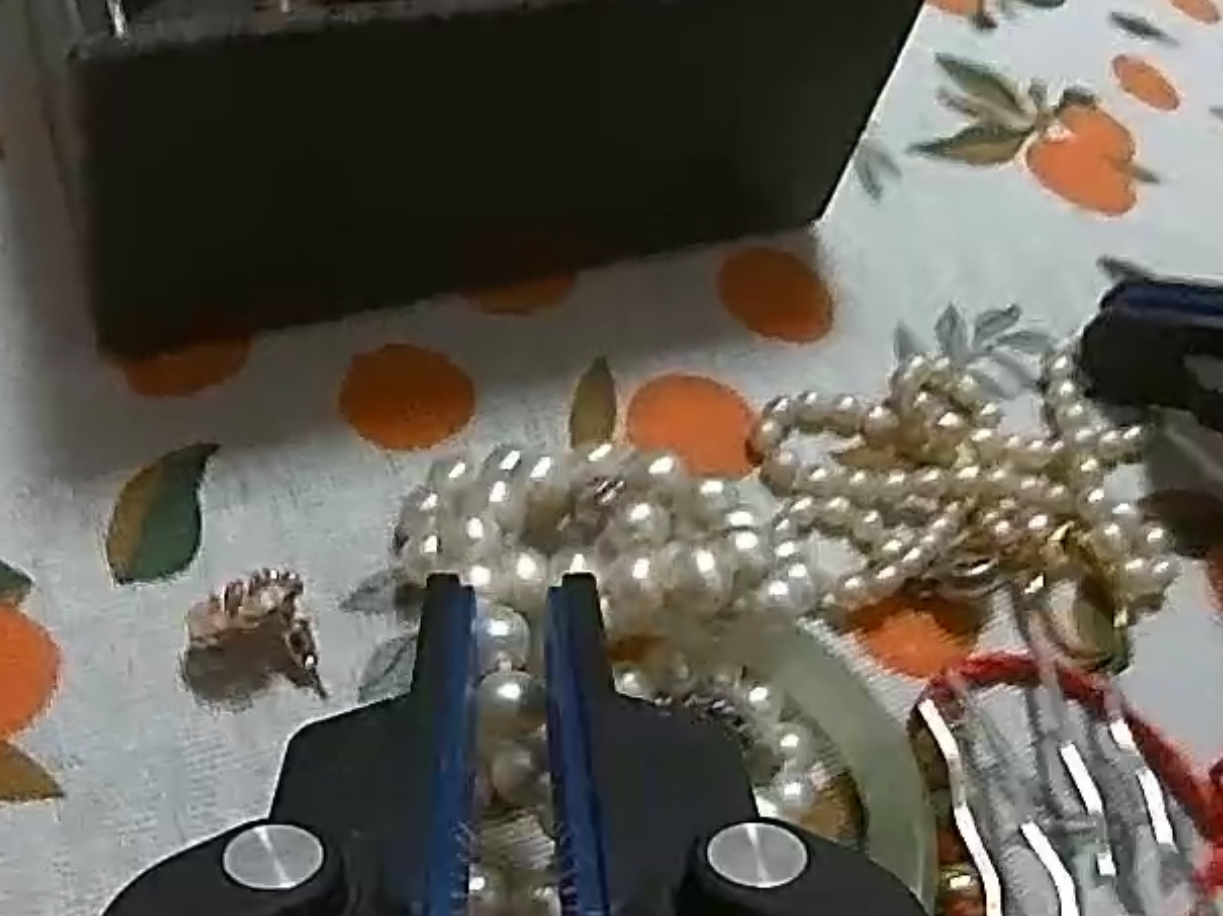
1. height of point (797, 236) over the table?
0.0 in.
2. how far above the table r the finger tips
1.0 in.
